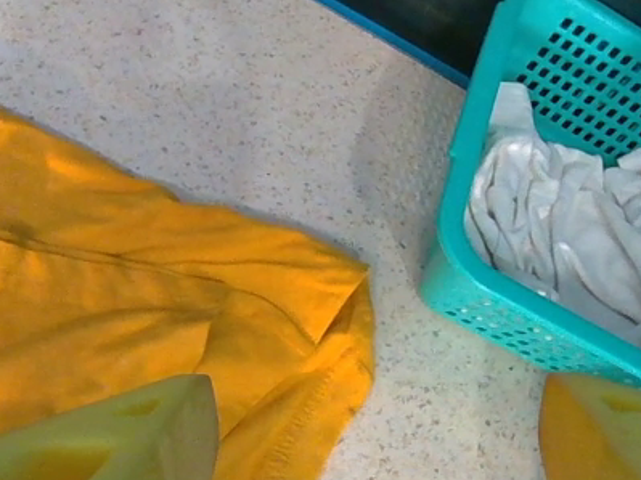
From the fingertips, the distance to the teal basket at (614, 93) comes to 440 mm.
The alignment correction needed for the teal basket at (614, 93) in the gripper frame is 185 mm right and 85 mm down.
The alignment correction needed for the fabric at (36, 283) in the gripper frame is 163 mm left and 109 mm down.
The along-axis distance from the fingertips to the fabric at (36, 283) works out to 179 mm.
